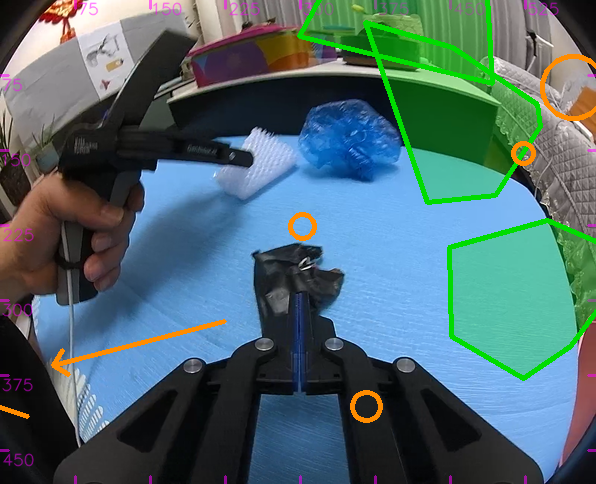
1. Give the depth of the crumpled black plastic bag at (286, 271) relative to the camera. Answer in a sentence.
The camera sees the crumpled black plastic bag at (286, 271) at a depth of 13.6 cm.
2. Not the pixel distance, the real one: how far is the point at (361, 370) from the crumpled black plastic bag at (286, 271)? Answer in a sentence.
Measured in 3D, the distance from the point at (361, 370) to the crumpled black plastic bag at (286, 271) is 7.9 cm.
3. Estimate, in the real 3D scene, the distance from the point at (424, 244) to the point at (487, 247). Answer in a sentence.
The estimated distance from the point at (487, 247) to the point at (424, 244) is 6.7 cm.
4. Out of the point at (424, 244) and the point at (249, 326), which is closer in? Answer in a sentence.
Of the point at (424, 244) and the point at (249, 326), the one in front from the camera's view is the point at (249, 326).
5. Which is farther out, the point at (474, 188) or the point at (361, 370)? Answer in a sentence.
Between the point at (474, 188) and the point at (361, 370), the object deeper in the scene is the point at (474, 188).
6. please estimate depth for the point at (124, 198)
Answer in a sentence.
Looking through the camera, the point at (124, 198) is about 12.8 cm away.
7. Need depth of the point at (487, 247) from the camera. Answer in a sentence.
From the viewpoint of this photo, the point at (487, 247) is 15.1 cm away.
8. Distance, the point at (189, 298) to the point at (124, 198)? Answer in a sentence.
Measured in 3D, the distance from the point at (189, 298) to the point at (124, 198) is 9.1 cm.
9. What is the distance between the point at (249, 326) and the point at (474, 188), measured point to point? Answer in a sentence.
The point at (249, 326) and the point at (474, 188) sit about 27.4 cm from each other.
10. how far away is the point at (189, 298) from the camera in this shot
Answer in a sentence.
Relative to the camera, the point at (189, 298) sits at a depth of 16.0 cm.
